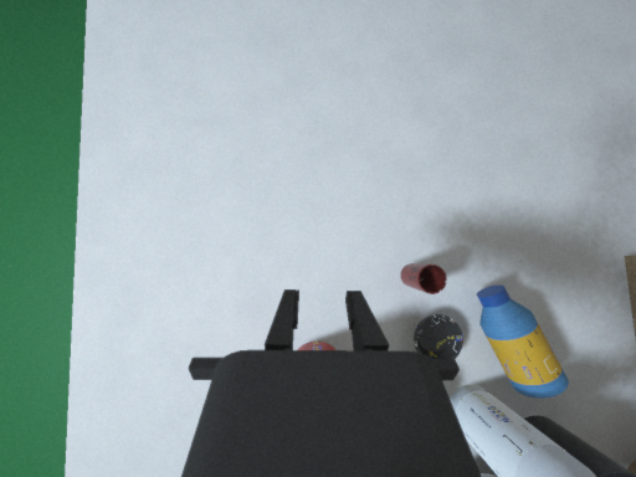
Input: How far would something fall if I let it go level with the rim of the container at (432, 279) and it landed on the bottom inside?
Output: 5.0cm
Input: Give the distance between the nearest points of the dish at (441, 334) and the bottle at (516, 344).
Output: 2.3cm
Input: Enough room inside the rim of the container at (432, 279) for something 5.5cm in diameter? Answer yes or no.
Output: No
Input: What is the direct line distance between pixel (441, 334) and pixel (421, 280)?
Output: 7.1cm
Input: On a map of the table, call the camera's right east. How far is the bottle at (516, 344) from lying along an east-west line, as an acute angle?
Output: 63 degrees
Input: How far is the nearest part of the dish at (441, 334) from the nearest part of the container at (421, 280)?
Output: 3.3cm
